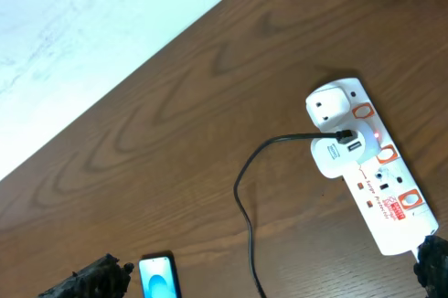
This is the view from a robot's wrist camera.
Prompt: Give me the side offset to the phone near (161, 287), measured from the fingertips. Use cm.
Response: Left 16.1 cm

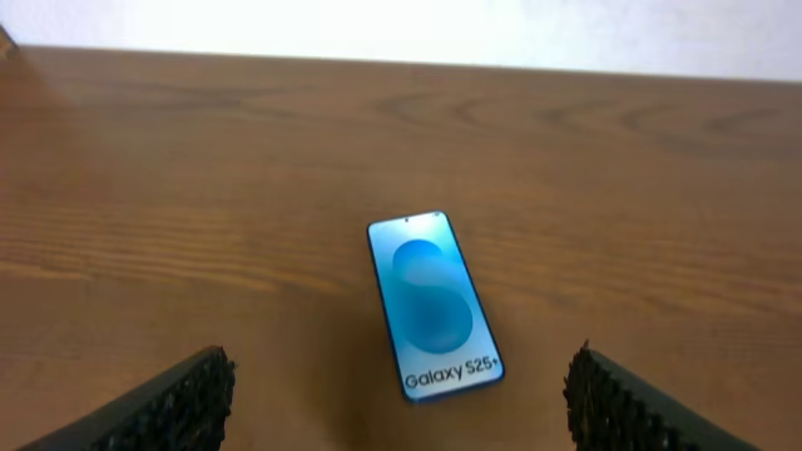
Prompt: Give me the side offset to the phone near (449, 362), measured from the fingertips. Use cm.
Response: Right 3.3 cm

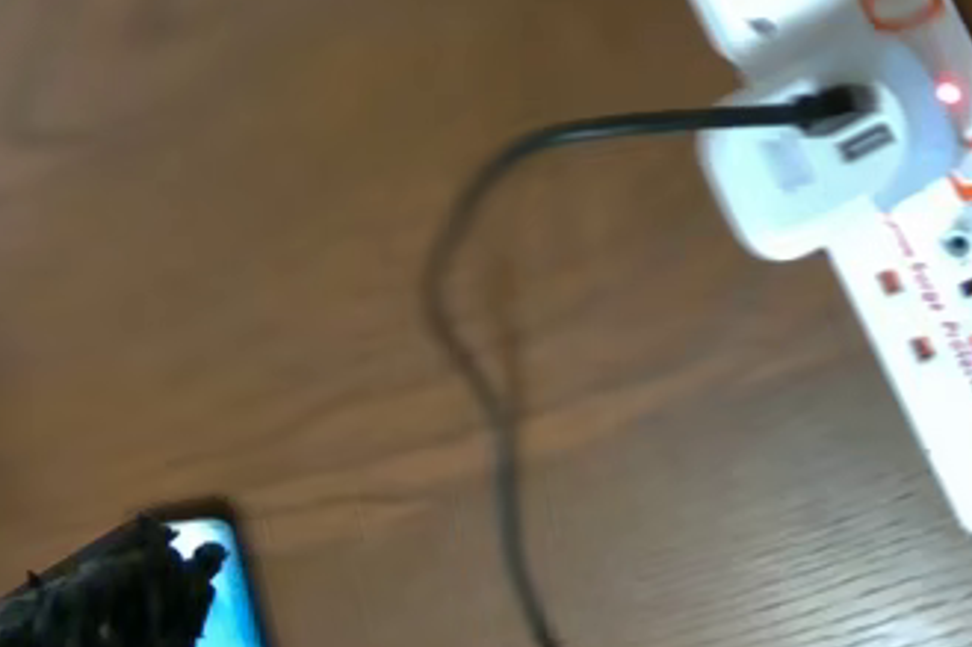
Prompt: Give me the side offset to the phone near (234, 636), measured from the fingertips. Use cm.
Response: Left 18.1 cm

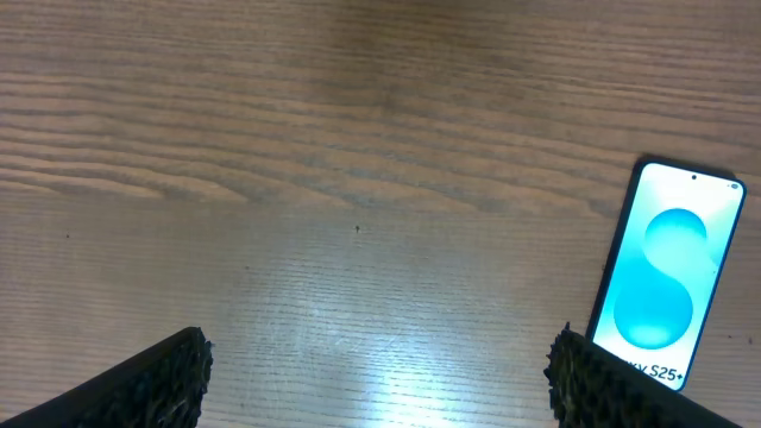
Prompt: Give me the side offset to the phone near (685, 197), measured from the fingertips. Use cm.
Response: Right 20.8 cm

